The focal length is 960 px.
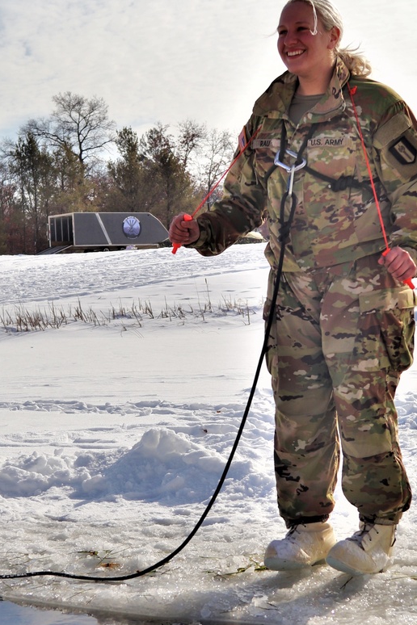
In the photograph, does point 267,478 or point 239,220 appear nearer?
point 239,220

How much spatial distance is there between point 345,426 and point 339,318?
0.38m

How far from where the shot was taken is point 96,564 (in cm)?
363

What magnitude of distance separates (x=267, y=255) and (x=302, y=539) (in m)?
1.09

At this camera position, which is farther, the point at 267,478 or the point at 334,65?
the point at 267,478

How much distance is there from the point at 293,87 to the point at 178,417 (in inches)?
126

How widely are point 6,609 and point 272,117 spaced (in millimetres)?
1989

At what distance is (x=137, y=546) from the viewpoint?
3844mm

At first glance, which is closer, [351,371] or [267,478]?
[351,371]

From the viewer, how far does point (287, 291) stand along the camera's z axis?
141 inches

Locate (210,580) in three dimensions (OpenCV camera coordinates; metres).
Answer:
(0.01, 0.96, 3.37)

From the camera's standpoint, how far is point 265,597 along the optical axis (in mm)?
3172

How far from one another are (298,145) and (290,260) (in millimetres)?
401

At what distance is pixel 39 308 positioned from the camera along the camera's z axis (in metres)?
14.9

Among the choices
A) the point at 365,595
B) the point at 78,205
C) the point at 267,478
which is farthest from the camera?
the point at 78,205

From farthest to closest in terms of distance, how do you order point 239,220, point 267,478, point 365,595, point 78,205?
point 78,205, point 267,478, point 239,220, point 365,595

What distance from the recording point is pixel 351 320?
3342 millimetres

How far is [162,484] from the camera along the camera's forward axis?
476 centimetres

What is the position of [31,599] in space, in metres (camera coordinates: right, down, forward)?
(-0.62, 1.01, 3.30)

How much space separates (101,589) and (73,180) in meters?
36.3

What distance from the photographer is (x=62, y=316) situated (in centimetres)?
1309

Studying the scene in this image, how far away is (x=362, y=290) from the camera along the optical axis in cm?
334

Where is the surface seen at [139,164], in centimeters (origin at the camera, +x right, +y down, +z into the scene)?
(-236, -503, 3369)
